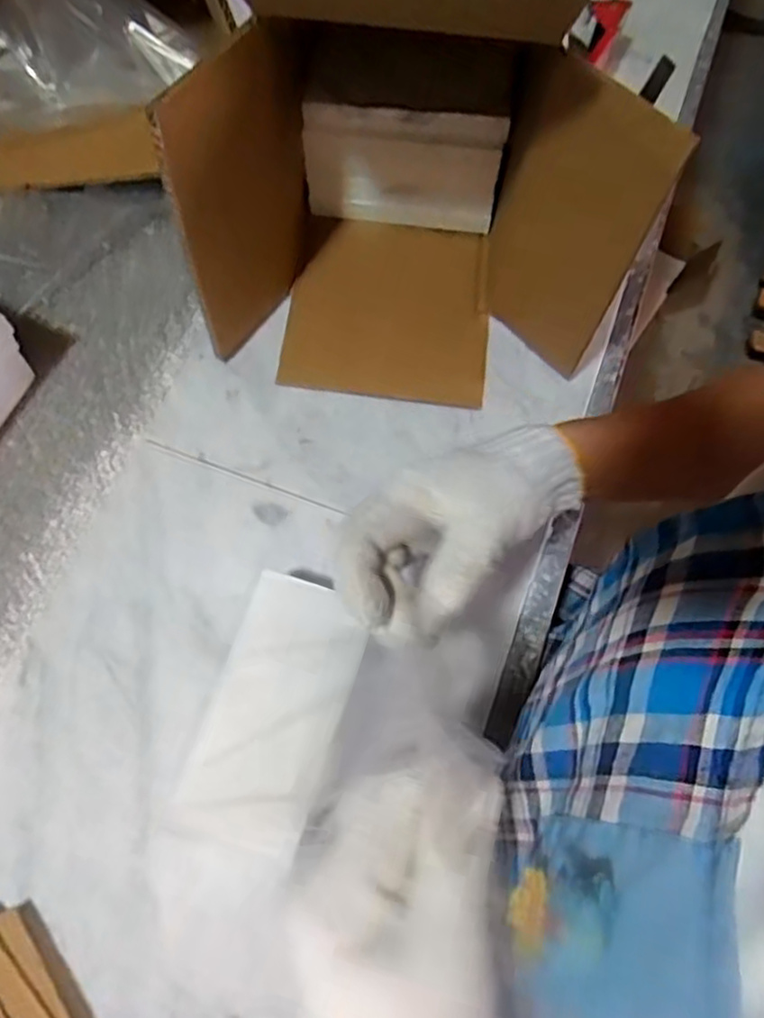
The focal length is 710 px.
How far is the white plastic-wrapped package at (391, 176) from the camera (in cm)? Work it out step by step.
Endpoints: (304, 163), (495, 185)
Real span: about 15.1 cm
Span in the image = sqrt((495 - 304)^2 + (185 - 163)^2) = 192 px
Depth = focal length * real span / span in the image = 710 * 15.1 / 192 = 55.8 cm
